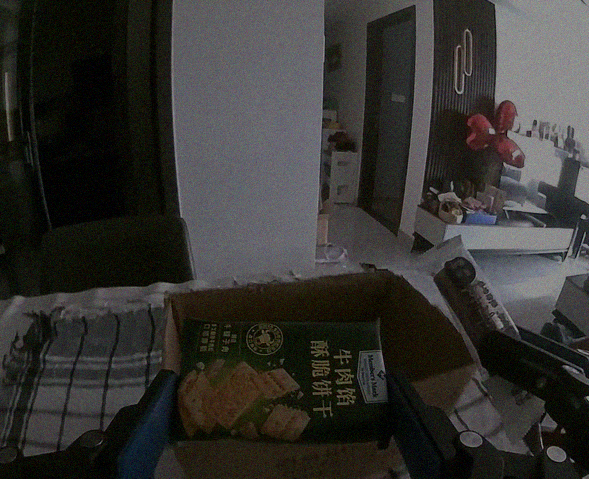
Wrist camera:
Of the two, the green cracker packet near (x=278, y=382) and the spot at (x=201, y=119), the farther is the spot at (x=201, y=119).
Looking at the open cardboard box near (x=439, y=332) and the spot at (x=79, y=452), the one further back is the open cardboard box near (x=439, y=332).
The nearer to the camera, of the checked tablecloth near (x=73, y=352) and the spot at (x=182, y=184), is the checked tablecloth near (x=73, y=352).
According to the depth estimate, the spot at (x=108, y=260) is 23.6 inches from the camera.
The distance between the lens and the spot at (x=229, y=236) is 55.0 inches.
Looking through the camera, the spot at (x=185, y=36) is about 40.6 inches away.
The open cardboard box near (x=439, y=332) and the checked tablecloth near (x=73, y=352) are 19.3 inches apart.
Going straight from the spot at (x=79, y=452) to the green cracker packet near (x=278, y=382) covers 2.7 inches.
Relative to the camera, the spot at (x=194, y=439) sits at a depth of 3.5 inches.
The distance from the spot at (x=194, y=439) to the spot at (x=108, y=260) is 24.6 inches.
